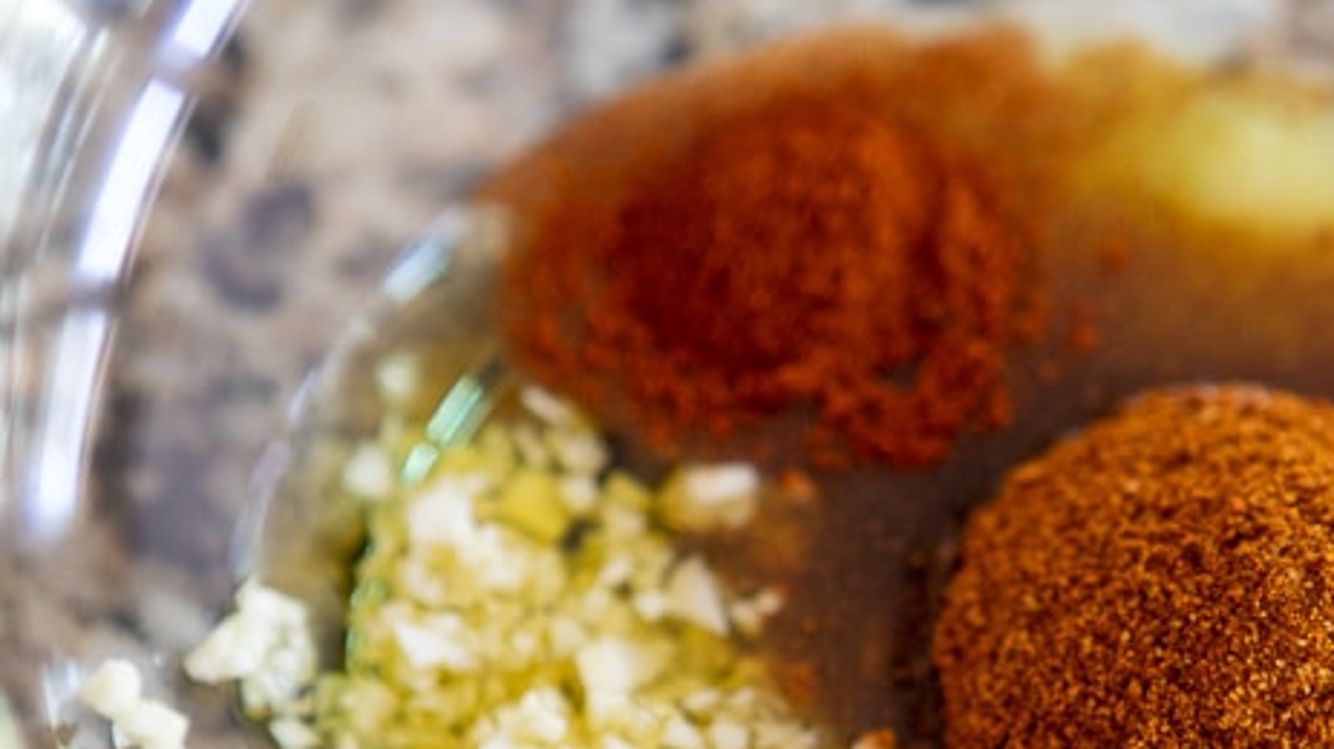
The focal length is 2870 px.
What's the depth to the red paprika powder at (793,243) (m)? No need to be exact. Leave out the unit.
0.17
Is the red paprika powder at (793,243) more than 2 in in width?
No.
